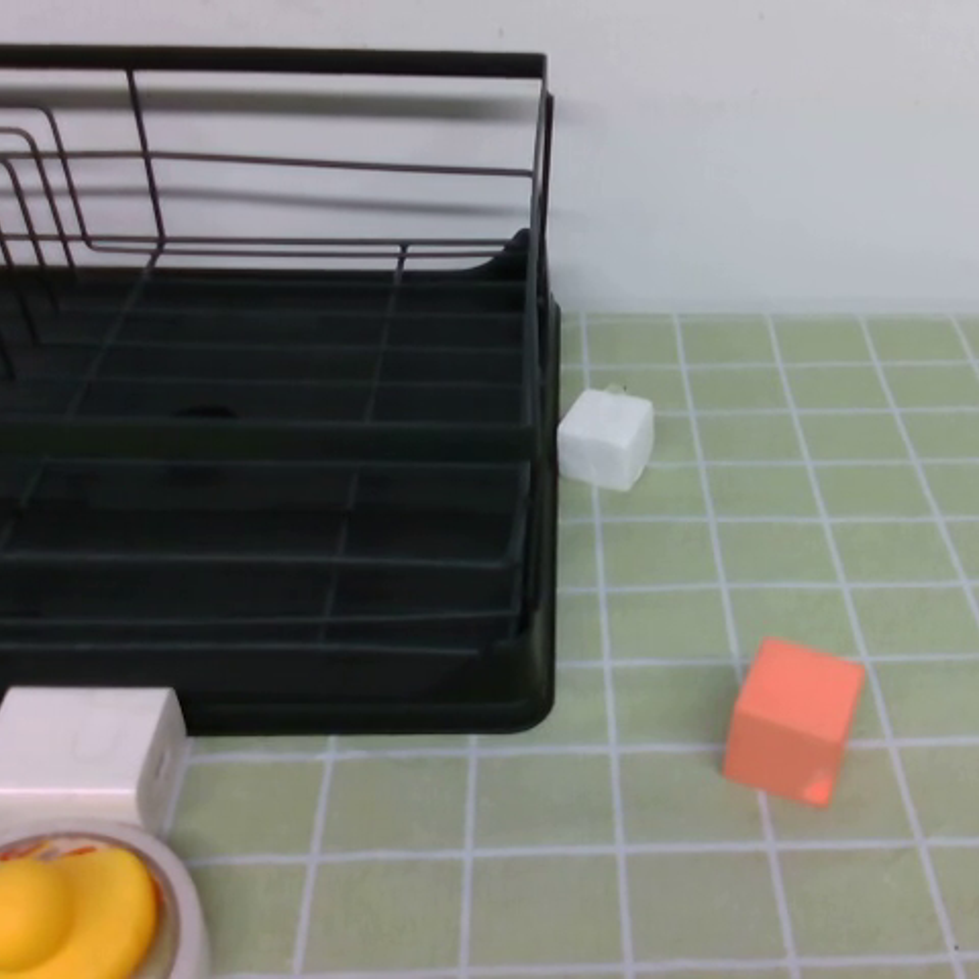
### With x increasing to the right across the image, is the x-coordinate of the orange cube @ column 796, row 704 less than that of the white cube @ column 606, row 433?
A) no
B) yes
A)

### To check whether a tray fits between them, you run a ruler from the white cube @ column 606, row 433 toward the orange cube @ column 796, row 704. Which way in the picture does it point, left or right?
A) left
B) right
B)

